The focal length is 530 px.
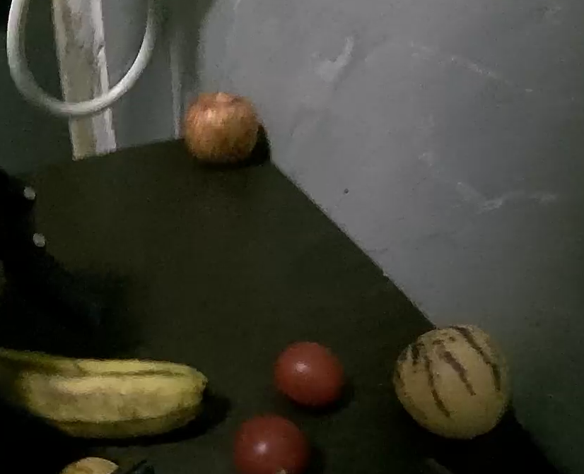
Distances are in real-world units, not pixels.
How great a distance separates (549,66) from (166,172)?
32.2cm

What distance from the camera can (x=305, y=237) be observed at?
1.186 feet

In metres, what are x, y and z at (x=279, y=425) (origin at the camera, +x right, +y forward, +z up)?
(-0.005, 0.195, -0.072)

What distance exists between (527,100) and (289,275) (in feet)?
0.581

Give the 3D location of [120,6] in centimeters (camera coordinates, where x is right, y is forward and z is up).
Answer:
(-22.1, 63.4, 31.7)

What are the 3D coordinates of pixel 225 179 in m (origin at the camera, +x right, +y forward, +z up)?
(-0.053, 0.426, 0.047)

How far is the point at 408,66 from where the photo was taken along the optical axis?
27.3cm

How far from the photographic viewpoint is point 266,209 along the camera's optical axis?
388 mm

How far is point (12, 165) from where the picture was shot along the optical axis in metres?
1.049

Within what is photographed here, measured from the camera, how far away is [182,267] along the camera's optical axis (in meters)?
0.327

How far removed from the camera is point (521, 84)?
0.206 metres

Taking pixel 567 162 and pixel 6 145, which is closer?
pixel 567 162

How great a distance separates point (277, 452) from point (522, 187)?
0.153 metres

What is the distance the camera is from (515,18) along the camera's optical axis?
0.200 metres

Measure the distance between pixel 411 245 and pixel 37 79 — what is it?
0.970m

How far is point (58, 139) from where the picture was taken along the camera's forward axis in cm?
107.5

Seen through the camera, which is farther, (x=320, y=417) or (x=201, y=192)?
(x=201, y=192)

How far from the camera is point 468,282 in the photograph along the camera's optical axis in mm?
264

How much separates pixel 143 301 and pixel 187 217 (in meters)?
0.093

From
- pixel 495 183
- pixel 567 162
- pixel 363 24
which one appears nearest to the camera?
pixel 567 162

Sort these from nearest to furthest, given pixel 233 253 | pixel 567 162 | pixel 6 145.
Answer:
1. pixel 567 162
2. pixel 233 253
3. pixel 6 145

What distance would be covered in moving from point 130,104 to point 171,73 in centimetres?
7.2

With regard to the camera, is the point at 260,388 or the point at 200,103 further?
the point at 200,103
